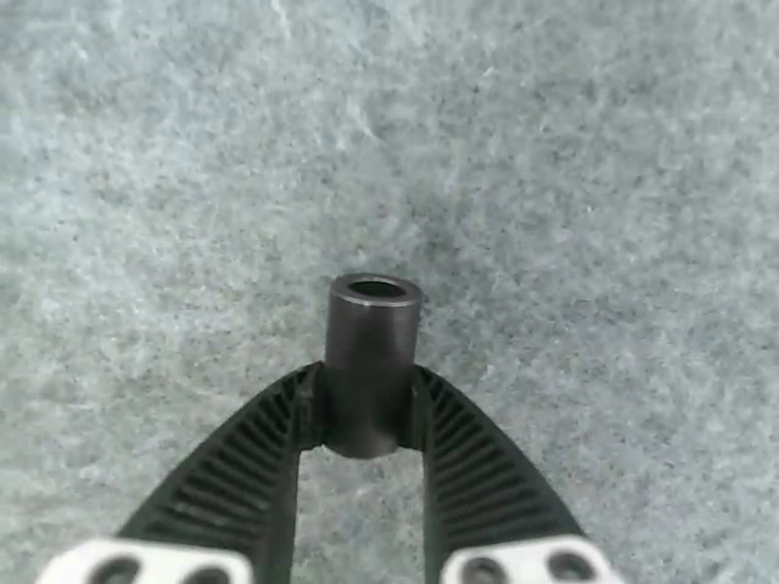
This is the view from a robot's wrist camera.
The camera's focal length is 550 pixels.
The actual length of the dark sleeve is close to 4 cm.
A gripper closing on the dark sleeve needs an opening of about 2 cm.
